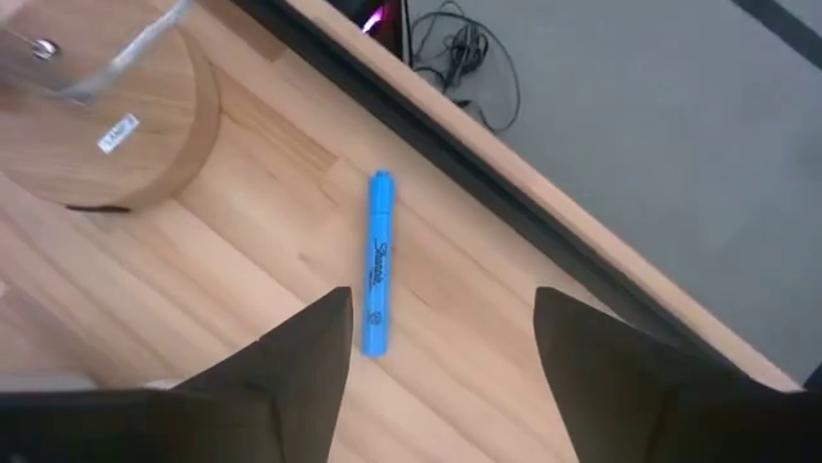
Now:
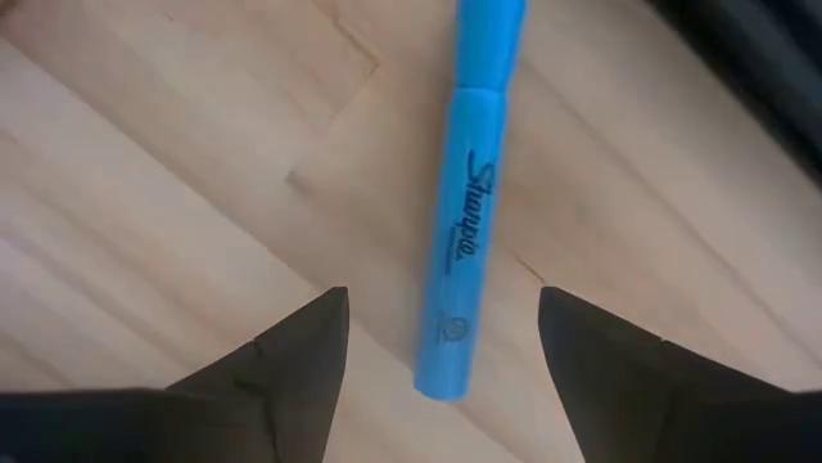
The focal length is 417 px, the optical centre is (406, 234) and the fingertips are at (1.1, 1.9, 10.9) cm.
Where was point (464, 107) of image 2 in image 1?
[373, 221]
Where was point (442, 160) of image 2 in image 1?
[365, 243]
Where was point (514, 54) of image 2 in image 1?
[392, 199]
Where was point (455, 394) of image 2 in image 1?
[381, 352]
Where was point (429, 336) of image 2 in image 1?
[365, 323]
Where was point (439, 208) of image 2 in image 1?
[366, 264]
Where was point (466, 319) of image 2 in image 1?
[380, 313]
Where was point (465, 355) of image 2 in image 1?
[382, 332]
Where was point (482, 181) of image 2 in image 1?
[381, 250]
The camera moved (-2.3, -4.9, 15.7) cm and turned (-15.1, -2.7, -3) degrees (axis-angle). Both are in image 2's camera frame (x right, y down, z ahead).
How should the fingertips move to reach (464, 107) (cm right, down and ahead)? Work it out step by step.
Match in image 1: (373, 221)
Lens distortion: small
With the camera's turn undone = (373, 221) rotated by (15.1, 2.7, 3) degrees = (396, 106)
Disparity in x = 396 - 464 = -68 px
Pixels from centre = 396 - 406 = -10 px
Depth = (focal length · move right - pixels from centre · move ahead) / disparity = (417 · (-2.3) - (-10) · 15.7) / (-68) = (-959.1 - (-157)) / (-68) = -802.1 / (-68) = 11.8 cm
Right of the camera = (x - centre x) · depth / focal length = (464 - 406) · 11.8 / 417 = 1.6 cm
Down from the camera = (y - centre y) · depth / focal length = (107 - 234) · 11.8 / 417 = -3.6 cm
Offset = (right, down, depth) - fingertips = (1.6, -3.6, 11.8) - (1.1, 1.9, 10.9) = (0.5, -5.5, 0.9) cm
Would the fingertips close on that exact spot? no
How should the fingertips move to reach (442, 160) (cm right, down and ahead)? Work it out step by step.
Match in image 1: (365, 243)
Lens distortion: small
With the camera's turn undone = (365, 243) rotated by (15.1, 2.7, 3) degrees = (386, 130)
Disparity in x = 386 - 442 = -56 px
Pixels from centre = 386 - 406 = -20 px
Depth = (focal length · move right - pixels from centre · move ahead) / disparity = (417 · (-2.3) - (-20) · 15.7) / (-56) = (-959.1 - (-314)) / (-56) = -645.1 / (-56) = 11.5 cm
Right of the camera = (x - centre x) · depth / focal length = (442 - 406) · 11.5 / 417 = 1.0 cm
Down from the camera = (y - centre y) · depth / focal length = (160 - 234) · 11.5 / 417 = -2.0 cm
Offset = (right, down, depth) - fingertips = (1.0, -2.0, 11.5) - (1.1, 1.9, 10.9) = (-0.1, -3.9, 0.6) cm
Would the fingertips close on that exact spot? no
